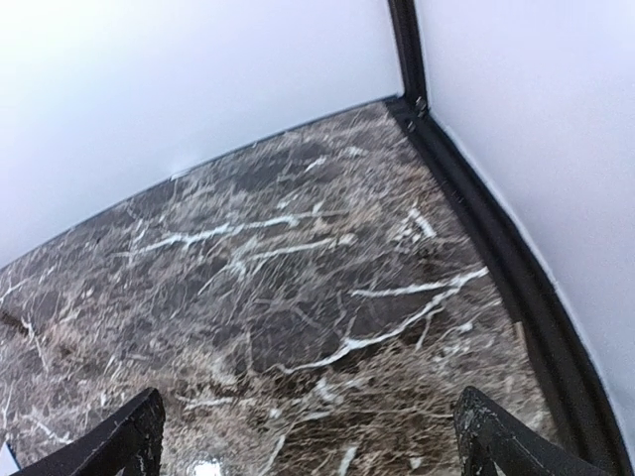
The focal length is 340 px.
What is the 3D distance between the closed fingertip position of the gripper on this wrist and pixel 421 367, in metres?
0.16

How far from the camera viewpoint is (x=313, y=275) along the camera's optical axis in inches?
12.01

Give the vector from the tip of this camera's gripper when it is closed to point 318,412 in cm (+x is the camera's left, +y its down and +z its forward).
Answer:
(-0.8, 7.6, 13.5)

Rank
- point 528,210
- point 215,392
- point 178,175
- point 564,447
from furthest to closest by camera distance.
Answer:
point 178,175 > point 528,210 > point 215,392 > point 564,447

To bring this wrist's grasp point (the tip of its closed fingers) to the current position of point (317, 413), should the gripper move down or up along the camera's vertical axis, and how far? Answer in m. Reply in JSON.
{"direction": "down", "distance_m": 0.077}

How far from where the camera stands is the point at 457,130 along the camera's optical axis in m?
0.40

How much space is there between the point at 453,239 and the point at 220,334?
226 mm

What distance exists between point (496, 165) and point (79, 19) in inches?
21.31

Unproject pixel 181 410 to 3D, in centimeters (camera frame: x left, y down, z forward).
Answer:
(11.2, 15.1, 25.8)

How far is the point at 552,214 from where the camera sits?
0.795 ft

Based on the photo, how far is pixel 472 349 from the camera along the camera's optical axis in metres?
0.22

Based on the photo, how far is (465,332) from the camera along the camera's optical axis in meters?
0.23

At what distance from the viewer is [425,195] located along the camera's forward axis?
1.051 feet

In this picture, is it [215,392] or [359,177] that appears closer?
[215,392]

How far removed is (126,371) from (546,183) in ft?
1.44

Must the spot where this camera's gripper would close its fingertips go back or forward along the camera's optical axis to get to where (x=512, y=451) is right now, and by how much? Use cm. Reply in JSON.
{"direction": "back", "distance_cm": 3.4}

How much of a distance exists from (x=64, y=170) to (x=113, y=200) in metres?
0.10

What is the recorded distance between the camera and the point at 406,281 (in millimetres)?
272

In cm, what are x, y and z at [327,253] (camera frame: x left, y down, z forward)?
(-1.8, 1.4, 31.5)

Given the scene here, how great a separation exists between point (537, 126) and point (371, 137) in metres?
0.21

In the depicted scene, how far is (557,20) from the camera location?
151 millimetres

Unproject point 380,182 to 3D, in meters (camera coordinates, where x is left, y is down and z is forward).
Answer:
(-0.076, -0.058, 0.349)

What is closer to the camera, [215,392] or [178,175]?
[215,392]

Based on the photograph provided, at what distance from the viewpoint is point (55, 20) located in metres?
0.29

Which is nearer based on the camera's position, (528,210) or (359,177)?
(528,210)

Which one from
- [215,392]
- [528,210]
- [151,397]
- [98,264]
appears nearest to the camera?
[151,397]

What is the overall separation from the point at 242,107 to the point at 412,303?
35.7 centimetres
